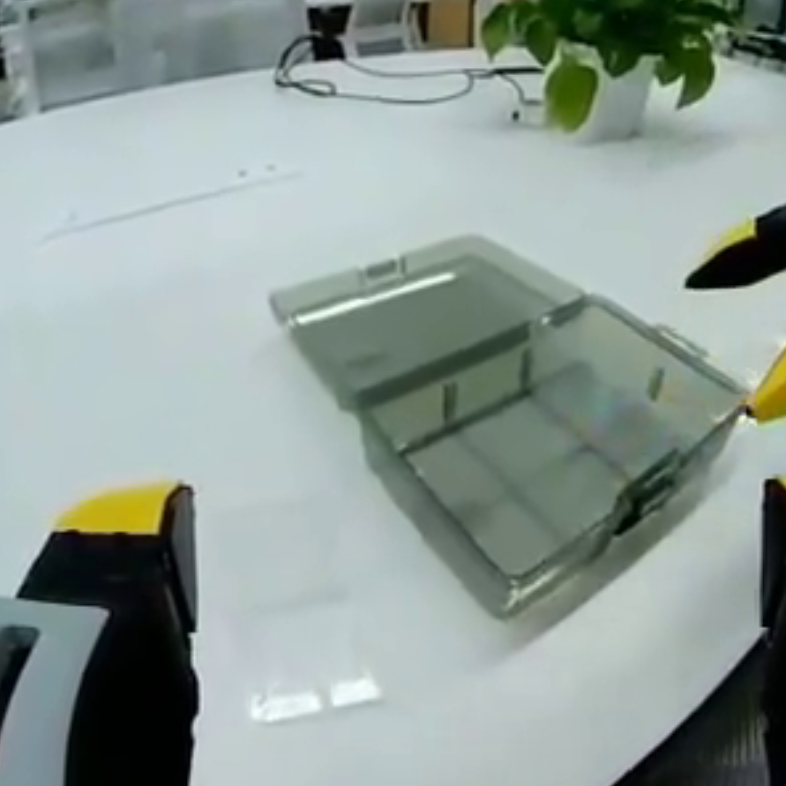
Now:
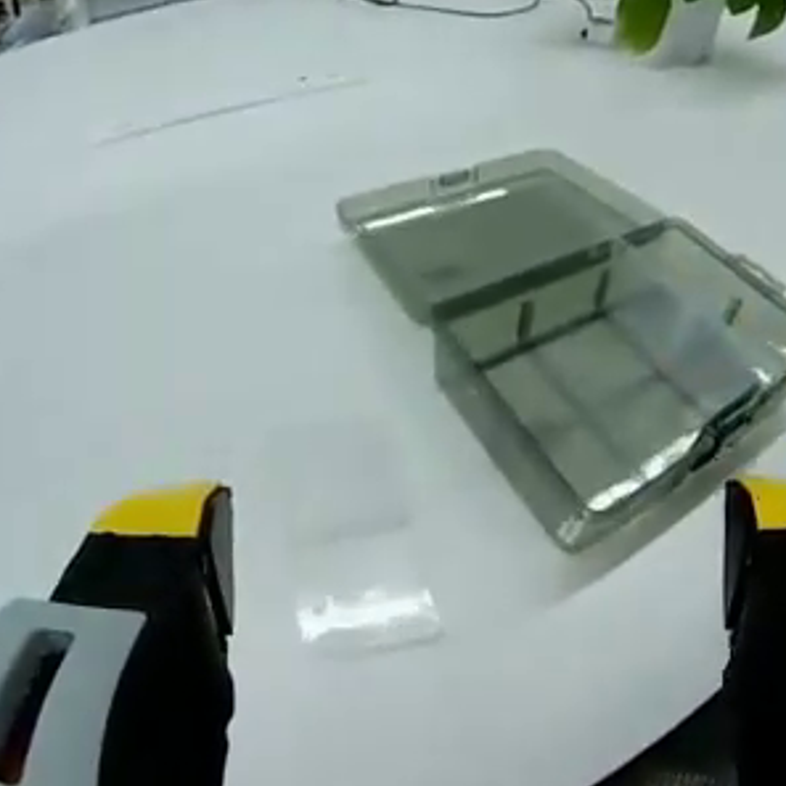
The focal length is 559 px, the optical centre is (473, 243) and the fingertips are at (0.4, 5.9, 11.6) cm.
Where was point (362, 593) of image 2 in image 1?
[304, 663]
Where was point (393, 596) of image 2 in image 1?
[334, 666]
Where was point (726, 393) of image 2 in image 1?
[647, 459]
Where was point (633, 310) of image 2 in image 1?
[557, 387]
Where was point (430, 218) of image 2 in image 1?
[358, 309]
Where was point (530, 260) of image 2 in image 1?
[454, 344]
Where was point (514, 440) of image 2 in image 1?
[440, 520]
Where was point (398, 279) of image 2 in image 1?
[326, 367]
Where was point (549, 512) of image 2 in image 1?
[479, 583]
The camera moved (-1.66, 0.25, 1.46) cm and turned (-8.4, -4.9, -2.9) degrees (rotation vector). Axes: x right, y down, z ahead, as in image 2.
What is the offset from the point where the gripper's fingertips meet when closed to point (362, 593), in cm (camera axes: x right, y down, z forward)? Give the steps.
Same point in image 1: (304, 663)
Lens distortion: too large to triangulate
Depth by eye ≈ 17.8 cm
Right of the camera ≈ -4.2 cm
Down from the camera ≈ 13.2 cm
Offset = (right, down, depth) − fingertips = (-4.2, 13.2, 17.8) − (0.4, 5.9, 11.6) = (-4.6, 7.3, 6.2) cm
Is that point where the fingertips would close? no
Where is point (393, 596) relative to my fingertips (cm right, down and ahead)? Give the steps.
Same point in image 1: (334, 666)
Lens distortion: too large to triangulate
Depth by eye ≈ 17.8 cm
Right of the camera ≈ -3.0 cm
Down from the camera ≈ 13.3 cm
Offset = (right, down, depth) − fingertips = (-3.0, 13.3, 17.8) − (0.4, 5.9, 11.6) = (-3.4, 7.4, 6.2) cm
Is that point where the fingertips would close? no
